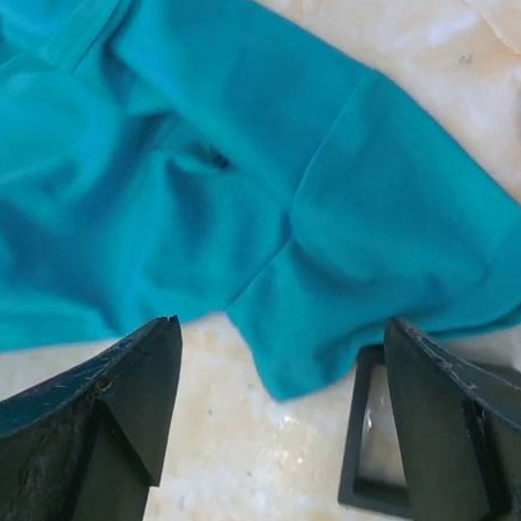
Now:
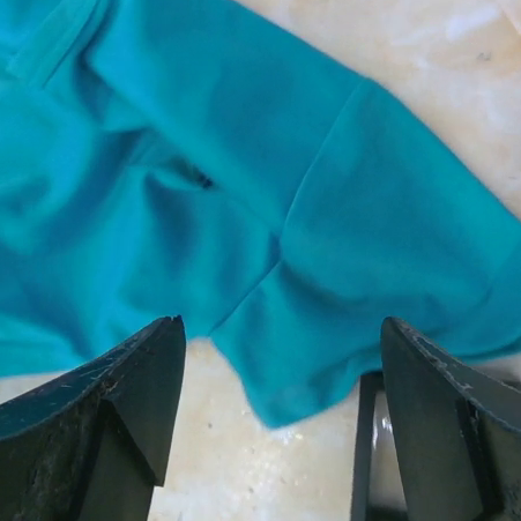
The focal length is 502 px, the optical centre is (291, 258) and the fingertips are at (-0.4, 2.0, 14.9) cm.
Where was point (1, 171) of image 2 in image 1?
[32, 156]
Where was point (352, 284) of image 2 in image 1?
[358, 262]
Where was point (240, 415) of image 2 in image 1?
[239, 401]
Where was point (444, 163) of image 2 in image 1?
[445, 149]
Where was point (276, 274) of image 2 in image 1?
[287, 252]
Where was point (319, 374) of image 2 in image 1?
[324, 349]
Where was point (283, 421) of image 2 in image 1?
[289, 393]
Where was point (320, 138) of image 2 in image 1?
[329, 122]
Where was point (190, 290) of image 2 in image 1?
[206, 268]
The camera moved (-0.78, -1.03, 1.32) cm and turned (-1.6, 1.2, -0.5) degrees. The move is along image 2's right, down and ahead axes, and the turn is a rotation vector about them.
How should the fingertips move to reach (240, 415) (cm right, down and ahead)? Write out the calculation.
Match in image 1: (239, 401)
Lens distortion: small
Corrected for the turn = (239, 401) rotated by (1.6, -1.2, 0.5) degrees = (228, 386)
Shift in y = 386 − 415 = -29 px
Pixels from centre = 386 − 258 = 128 px
Depth = (focal length × move down − pixels from centre × move ahead) ÷ shift = (502 × (-1.03) − 128 × 1.32) ÷ (-29) = (-517.06 − 168.96) ÷ (-29) = -686.02 ÷ (-29) = 23.7 cm
Right of the camera = (x − centre x) × depth ÷ focal length = (240 − 291) × 23.7 ÷ 502 = -2.4 cm
Down from the camera = (y − centre y) × depth ÷ focal length = (415 − 258) × 23.7 ÷ 502 = 7.4 cm
From the fingertips = (right, down, depth) − fingertips = (-2.4, 7.4, 23.7) − (-0.4, 2.0, 14.9) = (-2.0, 5.4, 8.8) cm
Would the fingertips close on that exact spot? no
